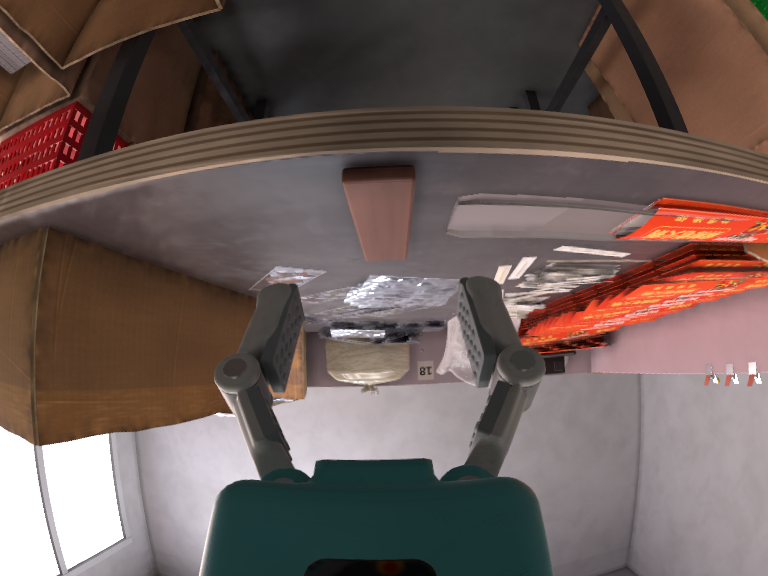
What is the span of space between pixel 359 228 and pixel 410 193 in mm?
49

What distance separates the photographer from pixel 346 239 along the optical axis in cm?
24.1

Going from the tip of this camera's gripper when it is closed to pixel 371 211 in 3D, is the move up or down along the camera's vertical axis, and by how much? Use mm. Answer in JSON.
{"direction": "up", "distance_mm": 43}

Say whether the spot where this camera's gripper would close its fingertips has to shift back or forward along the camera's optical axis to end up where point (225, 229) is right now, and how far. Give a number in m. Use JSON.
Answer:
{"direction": "forward", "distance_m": 0.089}

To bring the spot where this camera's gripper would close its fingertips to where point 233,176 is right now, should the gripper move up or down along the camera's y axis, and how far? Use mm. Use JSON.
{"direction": "up", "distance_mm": 55}

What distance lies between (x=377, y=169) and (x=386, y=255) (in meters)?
0.110

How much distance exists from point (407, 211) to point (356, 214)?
2.5 centimetres

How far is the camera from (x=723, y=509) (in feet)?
3.956

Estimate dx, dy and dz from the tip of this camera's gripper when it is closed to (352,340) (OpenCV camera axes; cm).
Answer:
(-6.9, 11.1, 71.9)

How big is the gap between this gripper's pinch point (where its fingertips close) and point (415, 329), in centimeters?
73.8

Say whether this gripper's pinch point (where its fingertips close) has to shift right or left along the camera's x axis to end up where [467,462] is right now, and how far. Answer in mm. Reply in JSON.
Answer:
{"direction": "right", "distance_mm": 20}

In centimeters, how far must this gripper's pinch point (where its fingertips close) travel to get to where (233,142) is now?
9.2

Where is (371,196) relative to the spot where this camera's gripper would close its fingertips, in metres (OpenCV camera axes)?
(-0.004, -0.047, 0.039)

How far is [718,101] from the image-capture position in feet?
1.601

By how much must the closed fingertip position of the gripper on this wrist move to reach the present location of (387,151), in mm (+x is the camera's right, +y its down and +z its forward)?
(3, -59, 17)

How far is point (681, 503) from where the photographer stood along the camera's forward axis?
5.182 ft

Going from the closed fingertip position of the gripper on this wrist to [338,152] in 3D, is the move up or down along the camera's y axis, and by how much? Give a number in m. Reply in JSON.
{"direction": "up", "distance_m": 0.059}

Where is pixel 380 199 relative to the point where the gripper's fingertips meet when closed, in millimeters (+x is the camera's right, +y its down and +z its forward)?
(0, -46, 42)

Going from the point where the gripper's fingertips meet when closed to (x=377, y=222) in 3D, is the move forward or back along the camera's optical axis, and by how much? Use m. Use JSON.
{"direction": "forward", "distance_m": 0.070}

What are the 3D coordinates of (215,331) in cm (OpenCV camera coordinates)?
(-17.0, 4.4, 35.2)
